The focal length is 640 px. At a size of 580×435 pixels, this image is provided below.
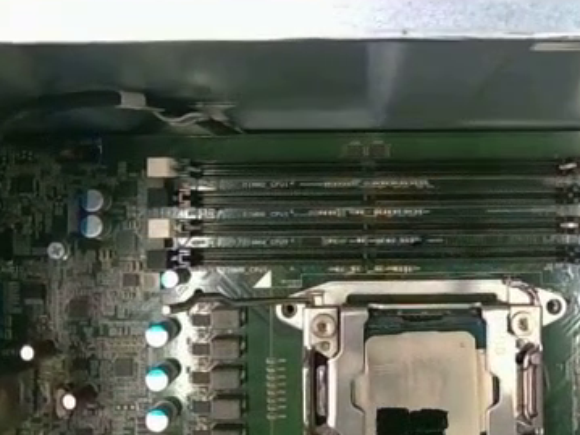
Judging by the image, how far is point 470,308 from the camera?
218mm

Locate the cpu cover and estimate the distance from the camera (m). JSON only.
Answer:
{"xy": [325, 384], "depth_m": 0.224}

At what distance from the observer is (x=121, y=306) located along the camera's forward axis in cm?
23.6

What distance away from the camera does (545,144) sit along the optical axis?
0.217m

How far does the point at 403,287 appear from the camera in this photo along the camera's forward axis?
0.734 ft

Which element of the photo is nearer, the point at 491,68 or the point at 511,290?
the point at 491,68

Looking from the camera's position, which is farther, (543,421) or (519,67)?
(543,421)

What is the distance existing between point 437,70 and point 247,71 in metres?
0.045

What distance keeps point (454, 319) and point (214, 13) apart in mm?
165

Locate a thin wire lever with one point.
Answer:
[243, 303]

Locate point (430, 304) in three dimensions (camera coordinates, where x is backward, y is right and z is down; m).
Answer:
(-0.222, 0.049, 0.030)

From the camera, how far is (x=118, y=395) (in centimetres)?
23.7

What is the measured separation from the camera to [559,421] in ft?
0.723

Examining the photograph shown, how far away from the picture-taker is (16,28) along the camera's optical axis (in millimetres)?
84

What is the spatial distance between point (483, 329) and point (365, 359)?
1.65 inches

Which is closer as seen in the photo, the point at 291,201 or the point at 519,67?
the point at 519,67

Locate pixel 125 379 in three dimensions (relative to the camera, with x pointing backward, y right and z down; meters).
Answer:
(-0.236, -0.057, 0.057)

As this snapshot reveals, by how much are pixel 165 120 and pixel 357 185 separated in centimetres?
6.9

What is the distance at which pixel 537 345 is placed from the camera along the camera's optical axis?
216 mm
